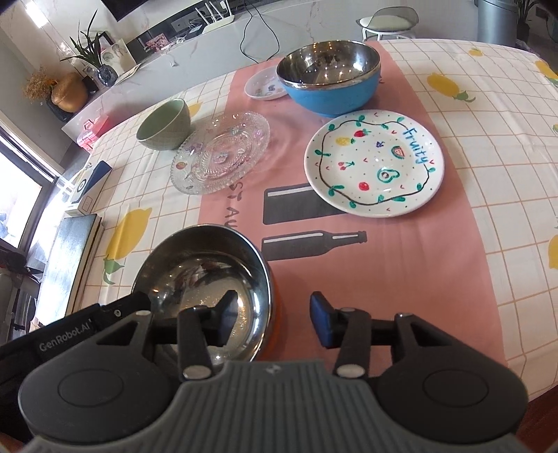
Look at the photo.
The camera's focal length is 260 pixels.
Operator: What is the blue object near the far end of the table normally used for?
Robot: It is a bowl, normally used for holding, mixing or serving food.
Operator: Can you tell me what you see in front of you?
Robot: I see my black gripper at a metal-lined bowl with a reddish outside, on a table with a patterned cloth that also holds a blue bowl, a small green bowl, a white plate with colourful prints and some see-through dishes.
Operator: Let me know the depth of the steel bowl seen at <205, 275>. Answer in mm. Spell it out.
Robot: one hundred eighty-six millimetres
Operator: which is nearer, the spot at pixel <280, 127> or the spot at pixel <209, 28>
Robot: the spot at pixel <280, 127>
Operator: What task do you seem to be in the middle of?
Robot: I seem to be handling or moving a metal-lined bowl among the dishes on the table, though a still picture can't show which way it's going.
